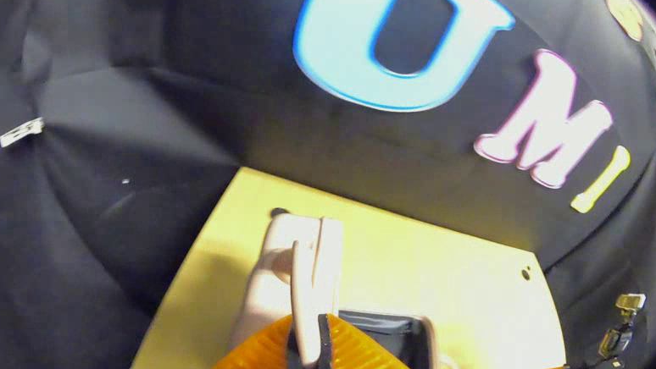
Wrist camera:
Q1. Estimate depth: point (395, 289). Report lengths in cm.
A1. Maybe 57.5 centimeters.

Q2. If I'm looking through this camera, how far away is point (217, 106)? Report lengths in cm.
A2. 52.4 centimeters from the camera.

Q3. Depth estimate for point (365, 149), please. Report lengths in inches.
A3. Around 22.6 inches.

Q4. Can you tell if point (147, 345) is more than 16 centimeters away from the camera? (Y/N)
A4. Y

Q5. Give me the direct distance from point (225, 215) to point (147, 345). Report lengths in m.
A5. That's roughly 0.387 meters.

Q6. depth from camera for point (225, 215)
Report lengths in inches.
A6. Close to 24.2 inches.

